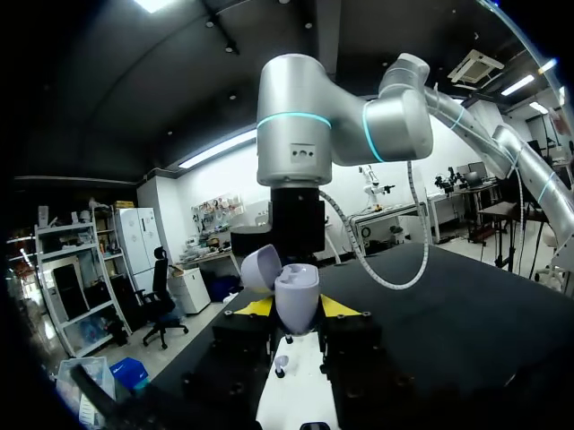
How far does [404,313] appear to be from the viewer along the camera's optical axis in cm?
26.4

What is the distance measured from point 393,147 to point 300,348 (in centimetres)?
31.9

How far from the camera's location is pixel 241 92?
2.477m

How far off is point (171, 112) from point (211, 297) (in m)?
3.211

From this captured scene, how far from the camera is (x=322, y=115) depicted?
0.650 ft

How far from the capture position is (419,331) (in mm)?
207

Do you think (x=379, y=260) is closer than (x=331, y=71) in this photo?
Yes

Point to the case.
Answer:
[295,300]

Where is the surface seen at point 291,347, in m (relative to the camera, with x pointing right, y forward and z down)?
(-0.015, 0.260, 0.197)

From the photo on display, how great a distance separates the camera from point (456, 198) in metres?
2.638

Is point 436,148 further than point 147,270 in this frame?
Yes

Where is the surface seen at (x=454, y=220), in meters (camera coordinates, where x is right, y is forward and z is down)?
(2.948, 2.745, -0.088)

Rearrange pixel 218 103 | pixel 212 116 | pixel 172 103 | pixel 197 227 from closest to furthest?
pixel 172 103 < pixel 218 103 < pixel 212 116 < pixel 197 227

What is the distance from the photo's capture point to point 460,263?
1.078ft

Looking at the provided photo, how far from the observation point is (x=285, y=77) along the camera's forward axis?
0.182 meters

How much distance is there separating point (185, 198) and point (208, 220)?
82.0 centimetres

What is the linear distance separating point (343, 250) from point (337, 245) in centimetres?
12.9

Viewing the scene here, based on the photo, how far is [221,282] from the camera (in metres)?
2.609
